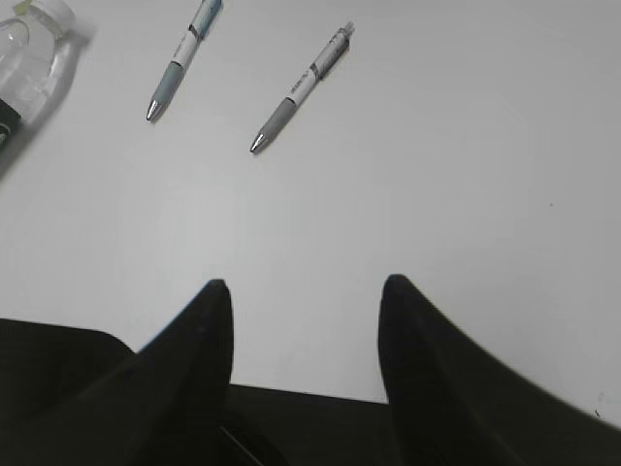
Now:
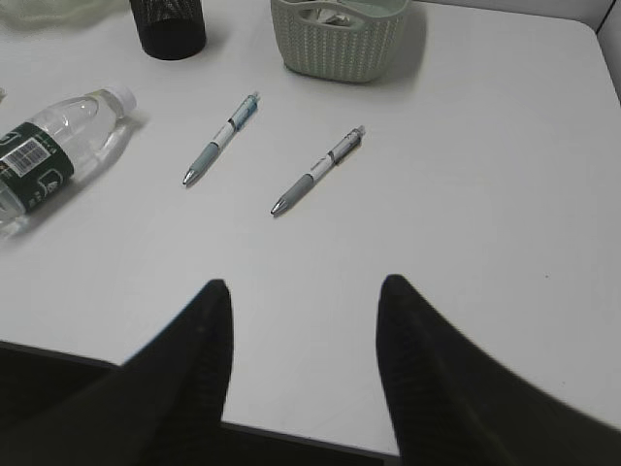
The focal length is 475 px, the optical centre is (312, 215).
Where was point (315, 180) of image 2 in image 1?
[297, 104]
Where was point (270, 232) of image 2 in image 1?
[251, 173]
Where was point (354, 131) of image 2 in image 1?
[340, 32]
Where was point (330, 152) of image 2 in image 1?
[313, 65]
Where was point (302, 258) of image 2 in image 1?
[288, 203]
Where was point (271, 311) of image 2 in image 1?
[260, 266]
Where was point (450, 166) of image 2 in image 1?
[453, 70]
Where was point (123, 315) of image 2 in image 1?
[107, 281]
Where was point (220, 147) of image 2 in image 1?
[183, 66]
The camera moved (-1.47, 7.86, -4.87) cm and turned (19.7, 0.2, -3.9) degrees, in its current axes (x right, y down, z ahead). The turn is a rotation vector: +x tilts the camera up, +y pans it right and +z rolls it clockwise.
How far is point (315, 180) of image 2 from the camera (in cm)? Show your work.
Match in image 1: (297, 104)
Lens distortion: small
Without the rotation = (297, 104) rotated by (-19.7, -0.2, 3.9) degrees = (298, 269)
Shift in y = 269 - 180 = 89 px
Pixels from centre = 269 - 215 = 54 px
Depth = (focal length * move down - pixels from centre * move ahead) / shift = (475 * 7.86 - 54 * (-4.87)) / 89 = (3733.5 - (-262.98)) / 89 = 3996.48 / 89 = 44.9 cm
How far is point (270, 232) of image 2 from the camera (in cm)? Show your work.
Match in image 1: (251, 173)
Lens distortion: small
Without the rotation = (251, 173) rotated by (-19.7, -0.2, 3.9) degrees = (245, 335)
Shift in y = 335 - 232 = 103 px
Pixels from centre = 335 - 215 = 120 px
Depth = (focal length * move down - pixels from centre * move ahead) / shift = (475 * 7.86 - 120 * (-4.87)) / 103 = (3733.5 - (-584.4)) / 103 = 4317.9 / 103 = 41.9 cm
